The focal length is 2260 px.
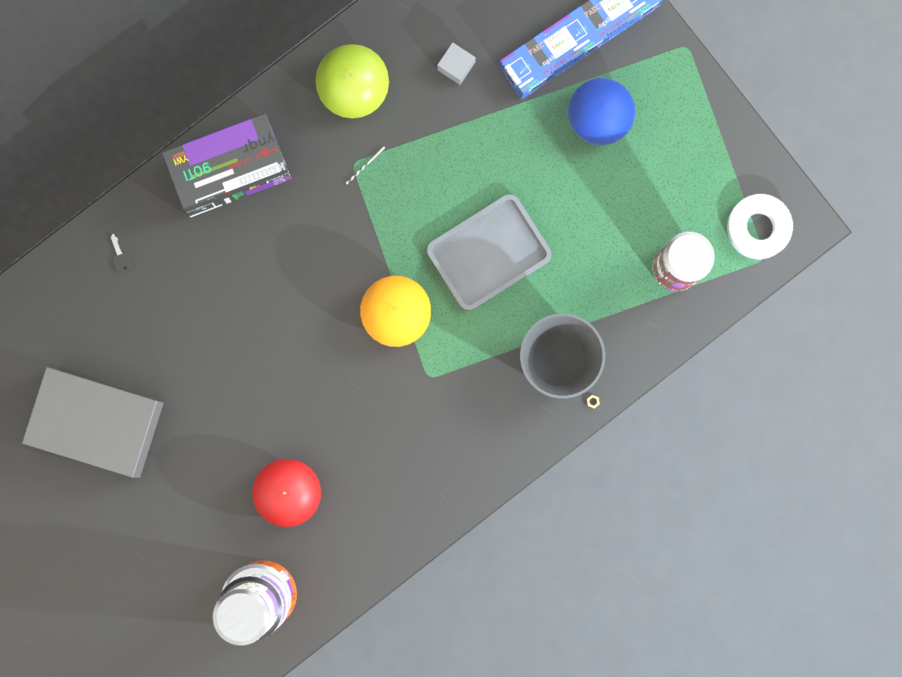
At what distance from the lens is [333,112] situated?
2.484 metres

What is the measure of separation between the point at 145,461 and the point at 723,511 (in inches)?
38.73

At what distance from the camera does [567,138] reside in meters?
2.521

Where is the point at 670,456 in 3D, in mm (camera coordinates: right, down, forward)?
(308, 165, 3162)

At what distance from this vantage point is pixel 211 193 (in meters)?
2.431

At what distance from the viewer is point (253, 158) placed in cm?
243.4

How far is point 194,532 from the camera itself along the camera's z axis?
2.491 metres

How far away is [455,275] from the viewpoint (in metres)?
2.507

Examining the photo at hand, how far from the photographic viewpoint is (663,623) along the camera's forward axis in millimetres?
3147

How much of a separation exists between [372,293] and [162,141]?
80.6 cm

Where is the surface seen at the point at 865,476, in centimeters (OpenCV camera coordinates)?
(58.1, 19.3, 316.2)

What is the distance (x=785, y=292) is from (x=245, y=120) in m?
1.029

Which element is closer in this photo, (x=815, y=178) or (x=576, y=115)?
(x=576, y=115)

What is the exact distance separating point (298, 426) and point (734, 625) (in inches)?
35.90

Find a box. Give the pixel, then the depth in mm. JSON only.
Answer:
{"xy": [92, 423], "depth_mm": 2436}

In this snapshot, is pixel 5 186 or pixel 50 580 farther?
pixel 5 186

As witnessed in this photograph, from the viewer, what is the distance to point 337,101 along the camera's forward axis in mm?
2458
